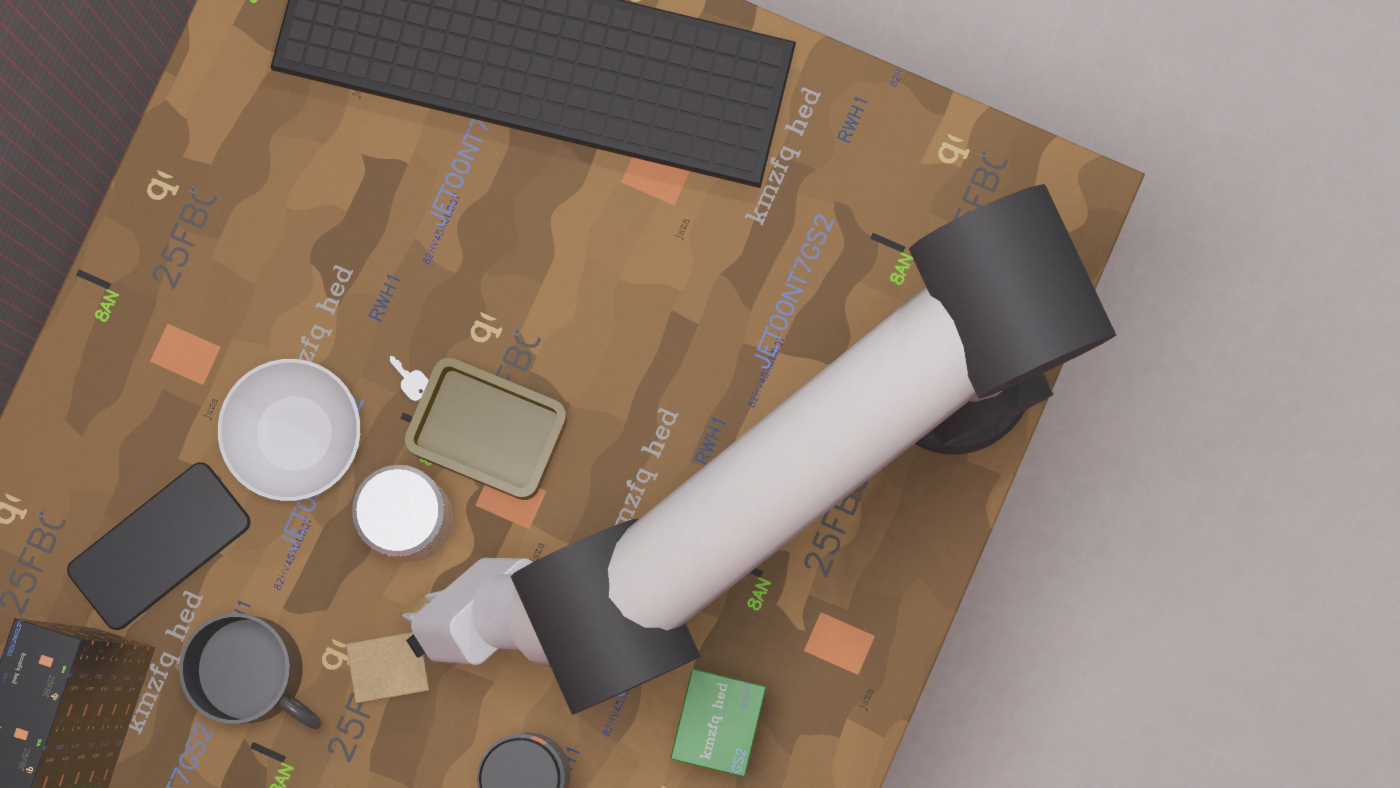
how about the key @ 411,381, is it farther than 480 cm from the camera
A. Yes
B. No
B.

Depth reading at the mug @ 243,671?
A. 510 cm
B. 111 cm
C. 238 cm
C.

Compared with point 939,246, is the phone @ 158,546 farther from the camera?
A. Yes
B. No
A.

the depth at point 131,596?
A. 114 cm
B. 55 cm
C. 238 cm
C.

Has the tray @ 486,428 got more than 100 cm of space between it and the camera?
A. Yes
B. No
A.

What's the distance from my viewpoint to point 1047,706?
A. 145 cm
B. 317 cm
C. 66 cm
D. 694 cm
B.

